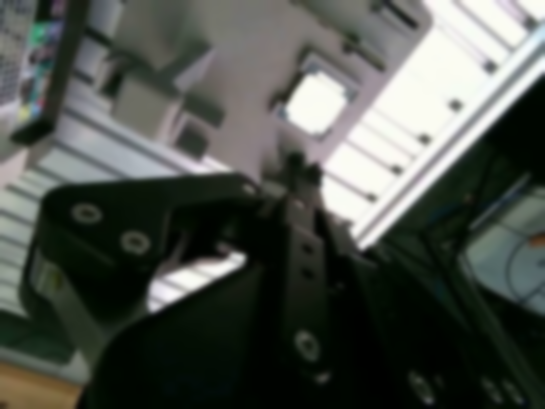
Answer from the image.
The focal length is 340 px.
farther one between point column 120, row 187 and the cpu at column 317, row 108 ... cpu at column 317, row 108
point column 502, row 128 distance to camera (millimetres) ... 1168
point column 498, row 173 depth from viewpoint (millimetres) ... 1236
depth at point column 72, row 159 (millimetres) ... 348
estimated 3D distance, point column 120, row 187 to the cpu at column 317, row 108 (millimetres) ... 234
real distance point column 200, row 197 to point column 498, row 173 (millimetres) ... 1430
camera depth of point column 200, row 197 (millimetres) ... 99
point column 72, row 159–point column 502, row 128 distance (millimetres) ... 1321
